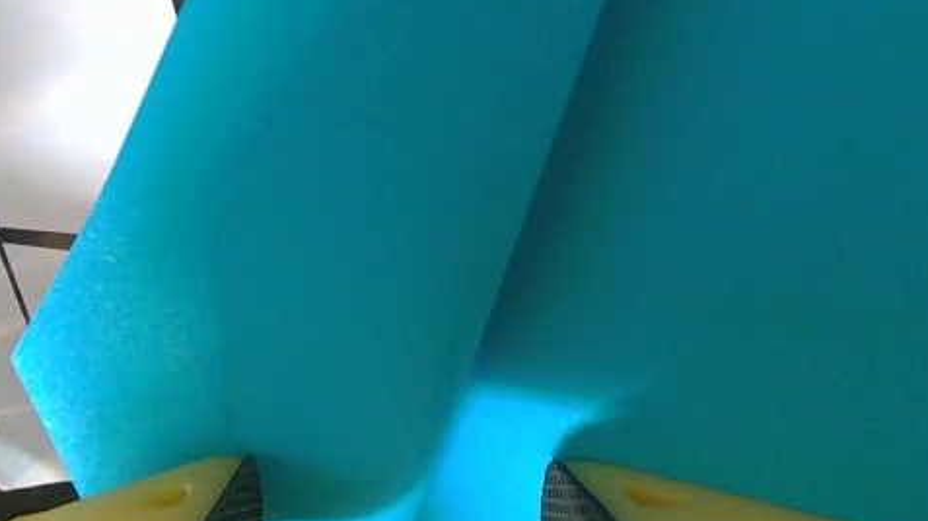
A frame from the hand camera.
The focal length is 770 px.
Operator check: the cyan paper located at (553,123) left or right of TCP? I'm going with right.
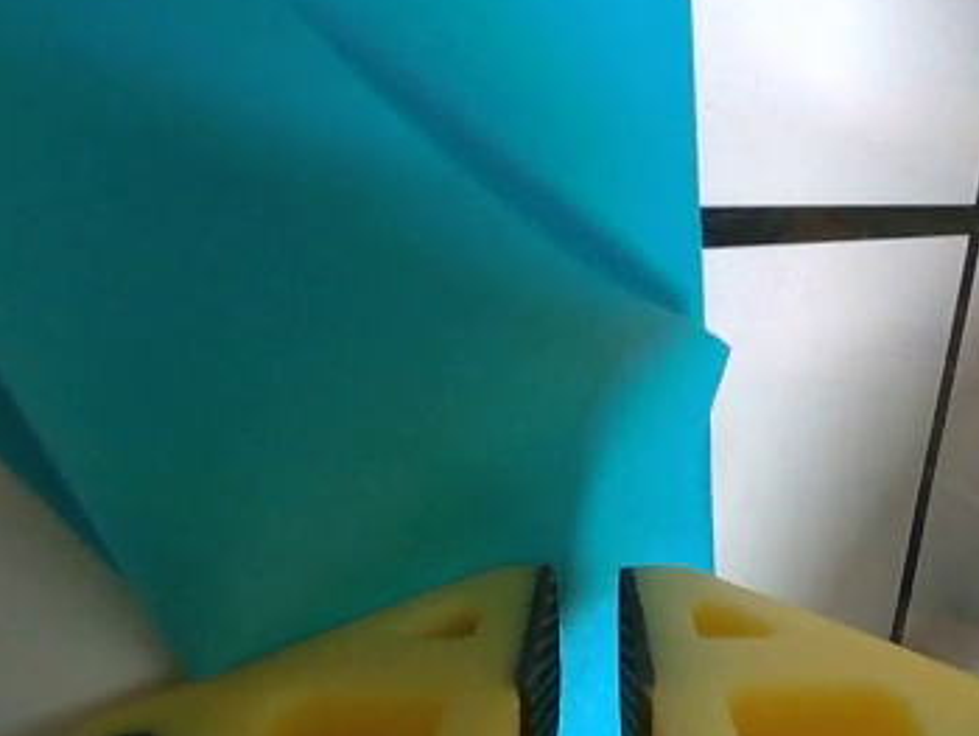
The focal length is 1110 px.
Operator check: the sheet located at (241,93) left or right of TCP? I'm going with left.
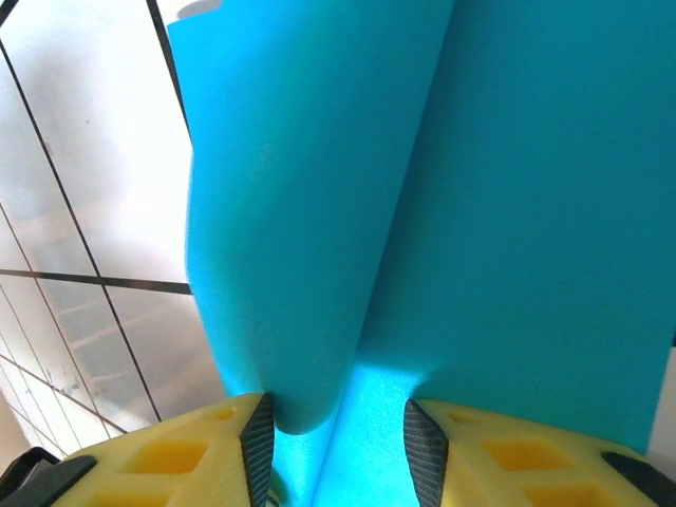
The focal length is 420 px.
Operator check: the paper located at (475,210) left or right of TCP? I'm going with right.
